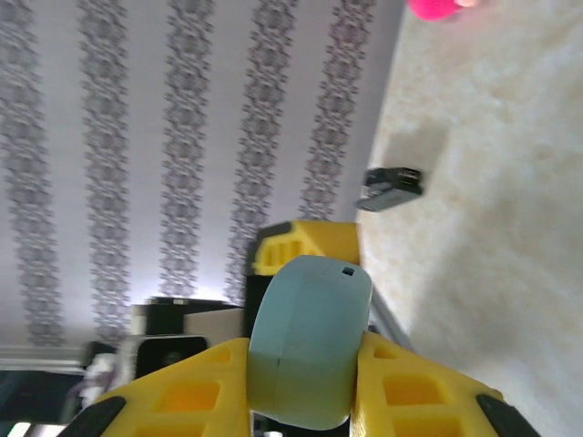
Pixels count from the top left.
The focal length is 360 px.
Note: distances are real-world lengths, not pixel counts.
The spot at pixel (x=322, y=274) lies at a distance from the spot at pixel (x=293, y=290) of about 0.01 metres.
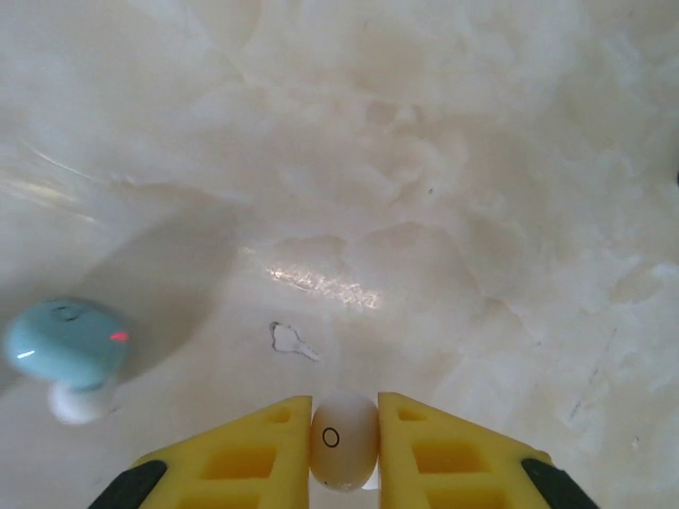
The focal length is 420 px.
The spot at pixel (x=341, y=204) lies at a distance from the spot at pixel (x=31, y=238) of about 0.07 metres.
